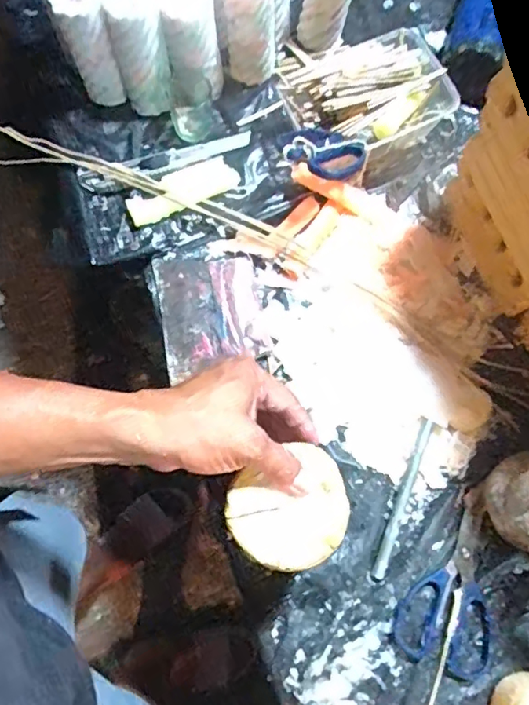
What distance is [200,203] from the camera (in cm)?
61.0

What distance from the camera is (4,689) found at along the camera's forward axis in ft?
0.947

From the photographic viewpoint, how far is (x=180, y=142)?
2.055 ft

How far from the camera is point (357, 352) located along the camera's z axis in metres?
0.569

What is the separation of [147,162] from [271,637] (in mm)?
506

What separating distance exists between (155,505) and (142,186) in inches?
31.18

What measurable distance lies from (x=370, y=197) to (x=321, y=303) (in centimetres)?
13.7

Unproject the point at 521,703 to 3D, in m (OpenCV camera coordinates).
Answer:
(0.208, 0.284, 0.444)

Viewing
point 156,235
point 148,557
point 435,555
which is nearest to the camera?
point 435,555

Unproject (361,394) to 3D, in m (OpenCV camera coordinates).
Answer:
(0.099, 0.043, 0.561)

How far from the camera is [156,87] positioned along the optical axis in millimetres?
606

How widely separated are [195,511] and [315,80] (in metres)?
0.914

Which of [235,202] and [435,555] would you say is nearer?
[435,555]

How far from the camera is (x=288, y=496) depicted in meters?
0.396

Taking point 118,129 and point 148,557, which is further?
point 148,557

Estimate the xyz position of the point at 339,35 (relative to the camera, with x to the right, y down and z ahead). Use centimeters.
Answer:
(9.0, -37.9, 65.8)

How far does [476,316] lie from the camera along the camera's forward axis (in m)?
0.571

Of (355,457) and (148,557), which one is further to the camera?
(148,557)

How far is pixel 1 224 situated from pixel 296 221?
107.8 centimetres

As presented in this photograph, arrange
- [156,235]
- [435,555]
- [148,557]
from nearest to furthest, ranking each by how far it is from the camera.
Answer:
[435,555] → [156,235] → [148,557]

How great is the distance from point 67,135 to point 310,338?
0.381 meters

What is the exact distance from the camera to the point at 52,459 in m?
0.341

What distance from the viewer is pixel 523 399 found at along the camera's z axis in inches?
21.84
